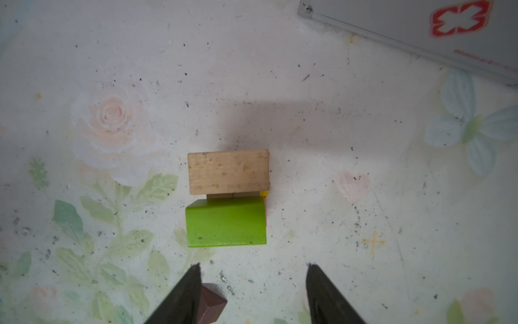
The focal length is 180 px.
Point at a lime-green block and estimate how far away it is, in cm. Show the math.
Pixel: (224, 220)
Opposite edges: (186, 223), (265, 219)
Size in the image = sqrt((265 - 186)**2 + (223 - 219)**2) = 79 px
Real size ~ 5.9 cm
Depth = focal length * real size / size in the image = 180 * 5.9 / 79 = 13.4 cm
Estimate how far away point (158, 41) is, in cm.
19.9
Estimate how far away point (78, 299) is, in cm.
22.3
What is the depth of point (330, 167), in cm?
20.4
